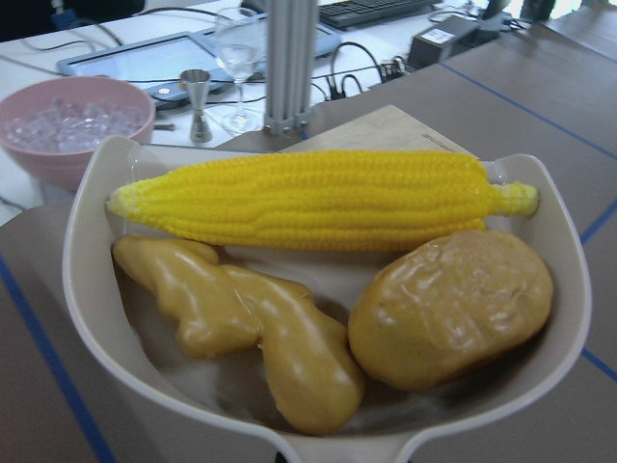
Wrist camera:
Can you tell if the surface at (17,252) is more than 900 mm away from the camera?
[A] No
[B] Yes
Answer: [A]
I need to know which of the surface at (36,240) and the surface at (153,290) is farther from the camera.
[A] the surface at (36,240)
[B] the surface at (153,290)
Answer: [A]
Along the viewing direction, how far away is the surface at (496,26)?
[A] 488 mm
[B] 228 mm
[C] 1045 mm
Answer: [C]
Please give distance of the surface at (233,98) from the surface at (496,26).
[A] 154 mm
[B] 318 mm
[C] 657 mm
Answer: [C]
What is the distance between the camera and the surface at (116,226)?
[A] 900 mm
[B] 435 mm
[C] 102 mm
[D] 210 mm
Answer: [D]
